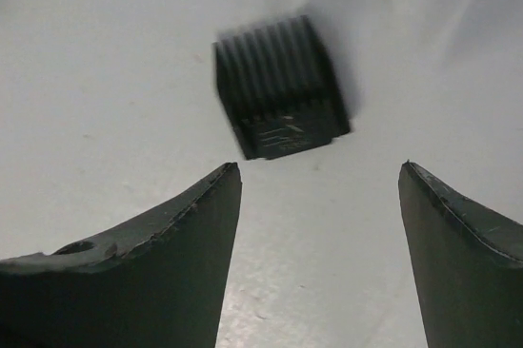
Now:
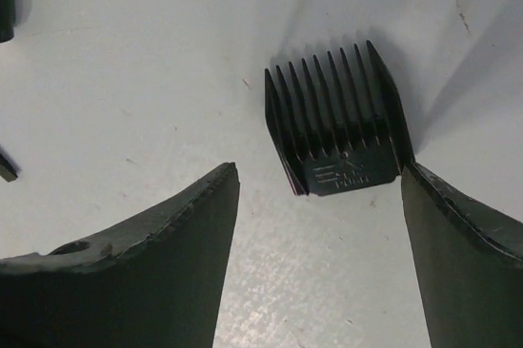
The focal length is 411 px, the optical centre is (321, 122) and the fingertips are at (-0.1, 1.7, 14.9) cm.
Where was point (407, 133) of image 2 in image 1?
[341, 98]
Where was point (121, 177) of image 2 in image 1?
[78, 153]
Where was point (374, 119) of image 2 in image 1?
[313, 85]
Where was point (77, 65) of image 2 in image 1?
[35, 43]
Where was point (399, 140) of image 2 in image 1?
[336, 104]
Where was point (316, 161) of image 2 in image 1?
[262, 126]
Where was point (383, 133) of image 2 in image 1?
[321, 98]
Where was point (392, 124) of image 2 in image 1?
[328, 90]
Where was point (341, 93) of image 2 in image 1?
[283, 64]
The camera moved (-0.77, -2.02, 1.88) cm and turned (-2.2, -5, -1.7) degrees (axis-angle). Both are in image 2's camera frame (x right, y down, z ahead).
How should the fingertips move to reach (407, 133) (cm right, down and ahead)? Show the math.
In image 1: (341, 98)
Lens distortion: small
With the camera's turn undone = (341, 98) rotated by (2.2, 5, 1.7) degrees = (378, 83)
Shift in y = 83 − 133 = -50 px
Pixels from centre = 83 − 122 = -39 px
Depth = (focal length × move down − pixels from centre × move ahead) ÷ shift = (411 × (-2.02) − (-39) × 1.88) ÷ (-50) = (-830.22 − (-73.32)) ÷ (-50) = -756.9 ÷ (-50) = 15.1 cm
Right of the camera = (x − centre x) × depth ÷ focal length = (407 − 321) × 15.1 ÷ 411 = 3.2 cm
Down from the camera = (y − centre y) × depth ÷ focal length = (133 − 122) × 15.1 ÷ 411 = 0.4 cm
From the fingertips = (right, down, depth) − fingertips = (3.2, 0.4, 15.1) − (-0.1, 1.7, 14.9) = (3.3, -1.3, 0.2) cm
Is that point where the fingertips would close? maybe
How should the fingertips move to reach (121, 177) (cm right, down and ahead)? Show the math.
In image 1: (78, 153)
Lens distortion: small
With the camera's turn undone = (78, 153) rotated by (2.2, 5, 1.7) degrees = (124, 130)
Shift in y = 130 − 177 = -47 px
Pixels from centre = 130 − 122 = 8 px
Depth = (focal length × move down − pixels from centre × move ahead) ÷ shift = (411 × (-2.02) − 8 × 1.88) ÷ (-47) = (-830.22 − 15.04) ÷ (-47) = -845.26 ÷ (-47) = 18.0 cm
Right of the camera = (x − centre x) × depth ÷ focal length = (121 − 321) × 18.0 ÷ 411 = -8.8 cm
Down from the camera = (y − centre y) × depth ÷ focal length = (177 − 122) × 18.0 ÷ 411 = 2.4 cm
From the fingertips = (right, down, depth) − fingertips = (-8.8, 2.4, 18.0) − (-0.1, 1.7, 14.9) = (-8.7, 0.7, 3.1) cm
Is that point where the fingertips would close? no
